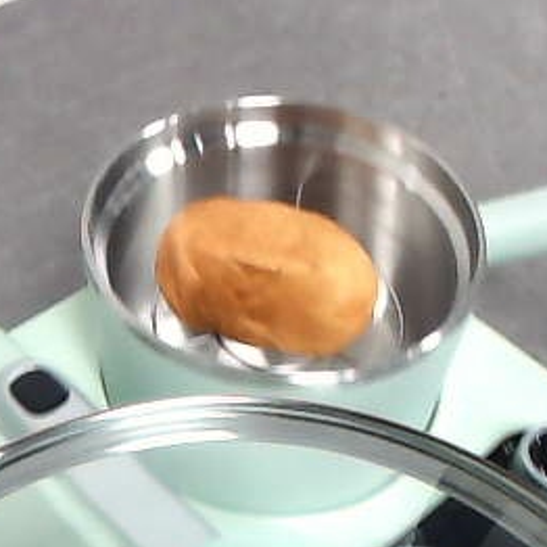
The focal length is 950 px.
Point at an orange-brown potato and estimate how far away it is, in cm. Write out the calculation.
Location: (268, 278)
Opposite edges: (158, 245), (374, 302)
Apparent span = √((374 − 158)² + (302 − 245)²) = 223 px
True span ≈ 8.9 cm
Depth = focal length × true span / apparent span = 950 × 8.9 / 223 = 37.9 cm
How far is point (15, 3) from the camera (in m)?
0.71
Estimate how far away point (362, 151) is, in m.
0.40
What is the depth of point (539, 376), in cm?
43.5
